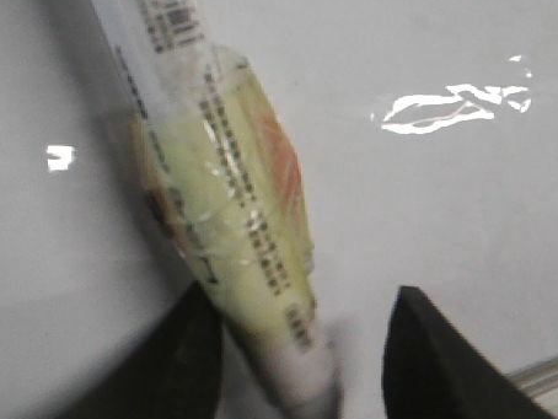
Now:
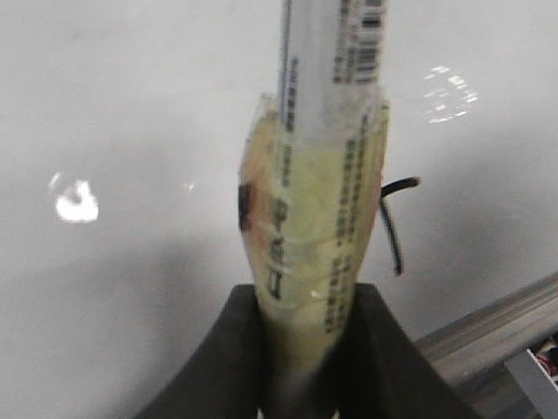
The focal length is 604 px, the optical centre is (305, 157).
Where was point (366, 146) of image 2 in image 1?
moved
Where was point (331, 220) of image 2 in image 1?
moved
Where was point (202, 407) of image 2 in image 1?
on the gripper
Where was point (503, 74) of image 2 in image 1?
out of view
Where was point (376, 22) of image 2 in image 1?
moved
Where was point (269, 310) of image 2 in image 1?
on the gripper
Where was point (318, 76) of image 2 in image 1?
moved
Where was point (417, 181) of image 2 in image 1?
moved
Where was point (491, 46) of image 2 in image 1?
out of view
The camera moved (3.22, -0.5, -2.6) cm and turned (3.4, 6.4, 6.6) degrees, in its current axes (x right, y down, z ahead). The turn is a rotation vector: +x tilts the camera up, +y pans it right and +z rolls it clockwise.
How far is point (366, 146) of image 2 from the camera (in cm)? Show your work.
In image 1: it moved, so can't triangulate
Depth ≈ 8.6 cm
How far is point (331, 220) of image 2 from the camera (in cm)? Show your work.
In image 1: it moved, so can't triangulate
Depth ≈ 8.7 cm
